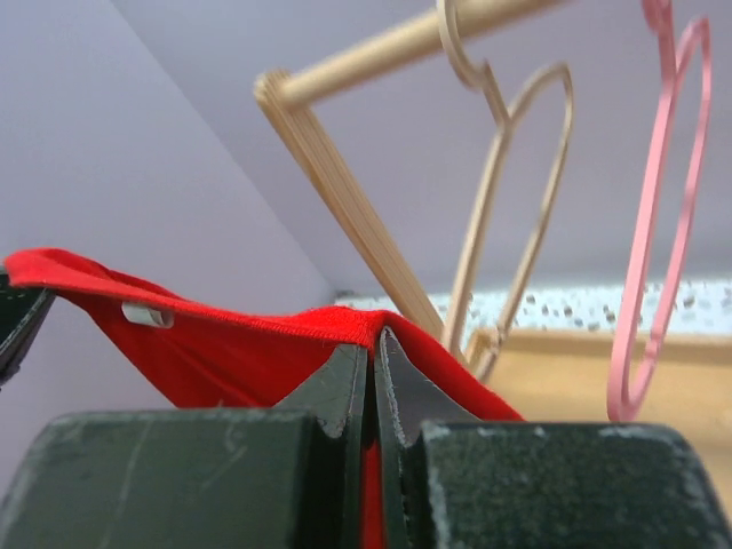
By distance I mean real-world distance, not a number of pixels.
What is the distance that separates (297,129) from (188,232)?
53.1cm

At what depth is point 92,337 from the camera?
0.759 metres

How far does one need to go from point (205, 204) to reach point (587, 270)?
75.9 centimetres

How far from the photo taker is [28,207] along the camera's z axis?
685 millimetres

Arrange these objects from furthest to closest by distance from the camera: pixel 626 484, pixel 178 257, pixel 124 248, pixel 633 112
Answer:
pixel 178 257
pixel 124 248
pixel 633 112
pixel 626 484

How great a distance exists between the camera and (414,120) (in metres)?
0.738

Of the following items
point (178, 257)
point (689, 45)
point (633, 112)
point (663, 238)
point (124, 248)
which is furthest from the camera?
point (178, 257)

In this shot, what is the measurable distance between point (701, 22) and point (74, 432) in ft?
1.663

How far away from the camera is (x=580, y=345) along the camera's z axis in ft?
2.269

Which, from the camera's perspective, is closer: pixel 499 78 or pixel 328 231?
pixel 499 78

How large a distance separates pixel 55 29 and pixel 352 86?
65.4cm

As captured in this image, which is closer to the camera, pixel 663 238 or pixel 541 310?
pixel 663 238

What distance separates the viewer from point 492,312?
0.876 meters

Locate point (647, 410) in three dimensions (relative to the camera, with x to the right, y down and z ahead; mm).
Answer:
(370, 174, 604)

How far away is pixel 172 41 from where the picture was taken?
0.813 meters

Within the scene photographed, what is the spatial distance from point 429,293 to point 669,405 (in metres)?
0.522

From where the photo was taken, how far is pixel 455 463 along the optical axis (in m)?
0.032

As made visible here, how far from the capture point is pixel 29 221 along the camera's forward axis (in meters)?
0.685

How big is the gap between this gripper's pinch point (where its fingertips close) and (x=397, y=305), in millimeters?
445

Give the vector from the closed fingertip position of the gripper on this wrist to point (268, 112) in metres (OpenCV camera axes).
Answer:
(-0.102, -0.182, 0.286)

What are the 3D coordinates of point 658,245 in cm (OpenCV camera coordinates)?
(46.3, -5.9, 72.8)

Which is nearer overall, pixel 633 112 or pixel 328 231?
pixel 633 112

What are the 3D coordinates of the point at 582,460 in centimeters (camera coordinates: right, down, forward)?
(1.5, 1.3, 3.2)

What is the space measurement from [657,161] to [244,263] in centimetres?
85.7

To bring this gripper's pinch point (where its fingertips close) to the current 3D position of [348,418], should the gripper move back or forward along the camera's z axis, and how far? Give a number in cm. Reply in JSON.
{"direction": "back", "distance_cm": 7.4}

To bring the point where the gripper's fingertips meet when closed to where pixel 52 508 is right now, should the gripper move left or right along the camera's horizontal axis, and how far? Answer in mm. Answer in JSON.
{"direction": "left", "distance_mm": 20}

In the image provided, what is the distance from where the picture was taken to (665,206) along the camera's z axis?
0.674 m
